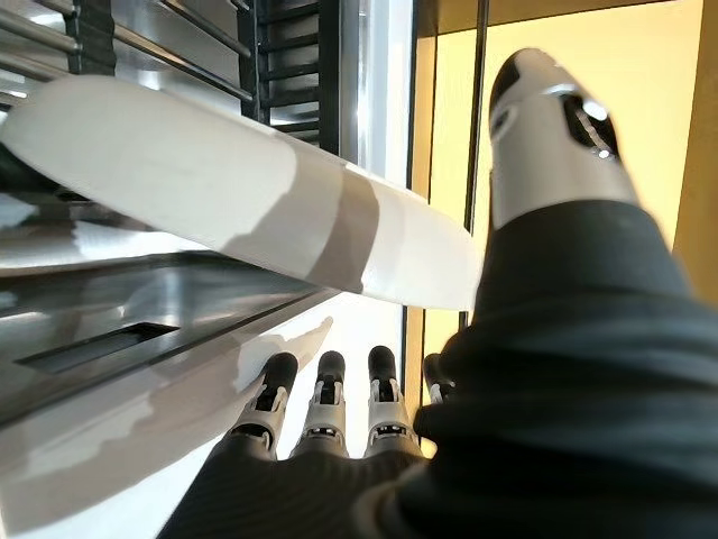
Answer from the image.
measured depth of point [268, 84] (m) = 0.265
